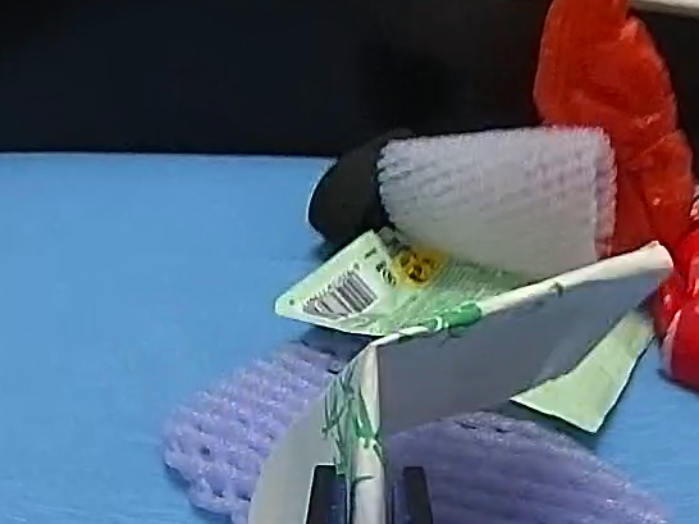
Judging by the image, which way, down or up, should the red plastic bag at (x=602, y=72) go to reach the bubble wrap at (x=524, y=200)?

down

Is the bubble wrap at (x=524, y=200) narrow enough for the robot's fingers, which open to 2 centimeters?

no

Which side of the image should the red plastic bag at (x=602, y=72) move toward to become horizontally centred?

left

